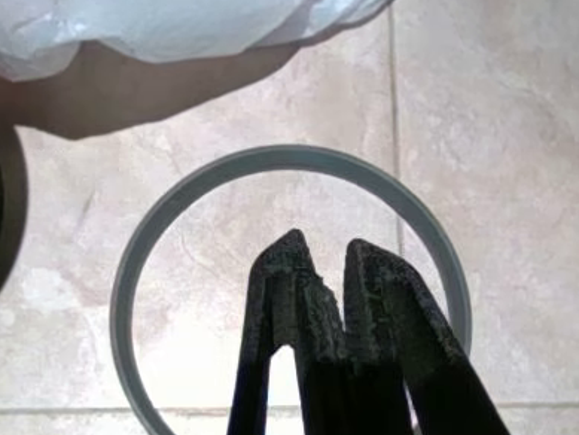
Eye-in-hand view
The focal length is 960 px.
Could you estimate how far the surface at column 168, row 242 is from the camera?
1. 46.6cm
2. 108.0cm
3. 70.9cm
3.
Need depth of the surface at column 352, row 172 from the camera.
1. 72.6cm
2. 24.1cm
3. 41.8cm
1.
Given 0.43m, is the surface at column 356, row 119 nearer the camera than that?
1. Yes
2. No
2.
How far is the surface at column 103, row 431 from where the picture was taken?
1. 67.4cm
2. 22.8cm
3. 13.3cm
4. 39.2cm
1.
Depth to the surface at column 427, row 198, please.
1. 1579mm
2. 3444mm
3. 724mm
3.
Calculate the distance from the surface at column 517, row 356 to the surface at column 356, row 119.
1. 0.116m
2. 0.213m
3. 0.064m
2.
